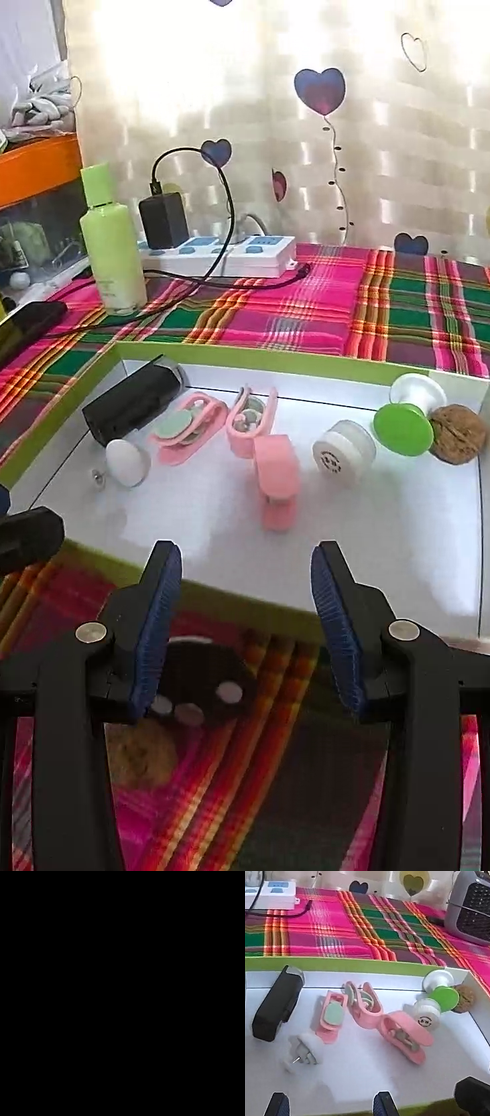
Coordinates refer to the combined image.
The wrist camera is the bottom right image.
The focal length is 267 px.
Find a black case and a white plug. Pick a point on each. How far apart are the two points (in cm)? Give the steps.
Black case: pixel (275, 1007), depth ≈ 19.0 cm
White plug: pixel (302, 1056), depth ≈ 18.3 cm
Offset across the image ≈ 4.0 cm
Depth offset = 19.0 - 18.3 = 0.7 cm
Distance = √(offset across the image² + depth offset²) = √(4.0² + 0.7²) = 4.1 cm
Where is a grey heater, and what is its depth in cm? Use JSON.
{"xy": [478, 904], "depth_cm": 36.6}
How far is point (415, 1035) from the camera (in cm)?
19.9
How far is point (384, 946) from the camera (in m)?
0.34
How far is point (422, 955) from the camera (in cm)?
33.6
